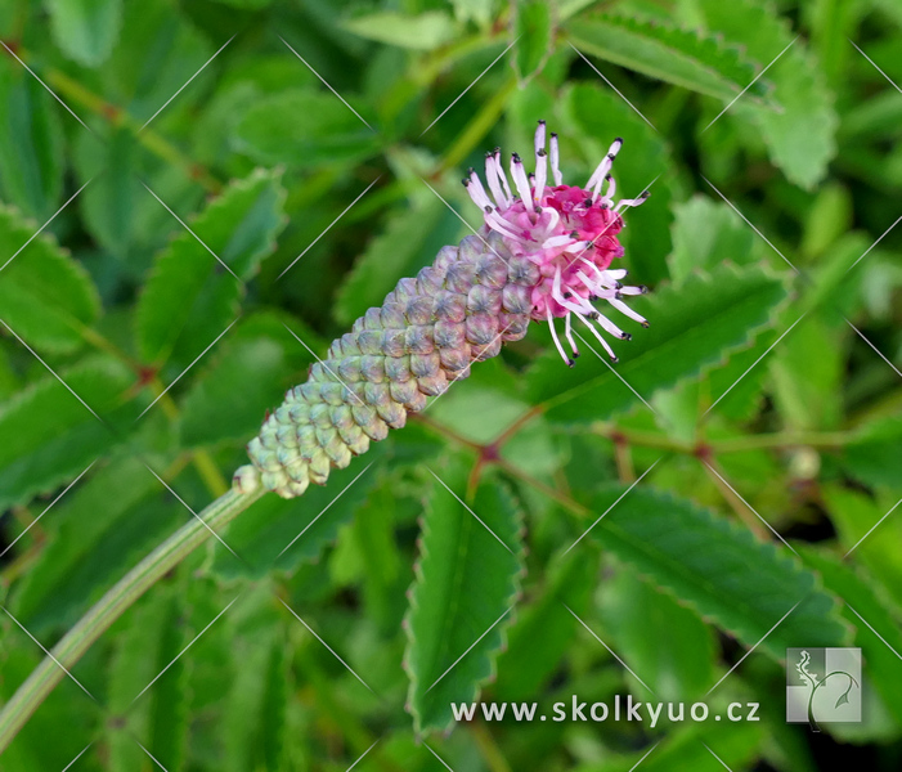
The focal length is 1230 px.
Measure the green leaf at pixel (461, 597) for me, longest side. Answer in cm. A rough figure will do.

4

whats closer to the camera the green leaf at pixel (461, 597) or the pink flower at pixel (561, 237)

pink flower

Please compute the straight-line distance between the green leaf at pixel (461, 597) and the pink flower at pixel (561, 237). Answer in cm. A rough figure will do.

6

